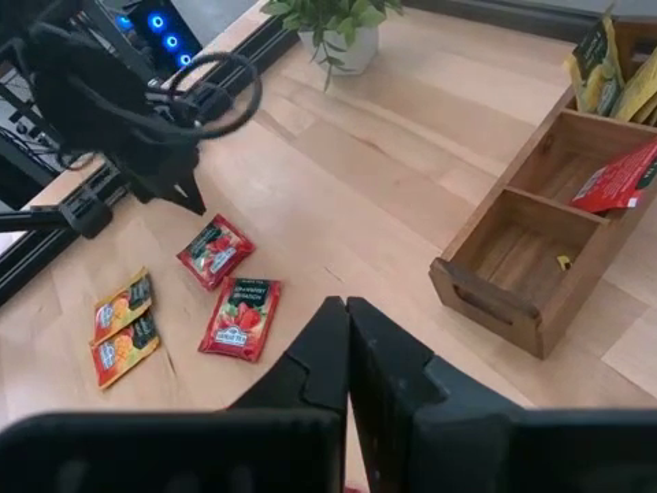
Measured only along the gripper's pointing direction, how far away from the fingertips is the red packet at (247, 306)? Use centimetres. A rough figure will do. Format: JSON
Answer: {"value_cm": 27}
Distance the end effector must still advance to draw level with the red tea sachet at (617, 184)? Use centimetres. A rough figure will do. Format: JSON
Answer: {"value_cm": 18}
The red packet at (247, 306) is on the left or the right of the end effector? Format: JSON
Answer: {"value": "left"}
Before grasping the red tea sachet at (617, 184), should you move the gripper right? Format: JSON
Answer: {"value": true}
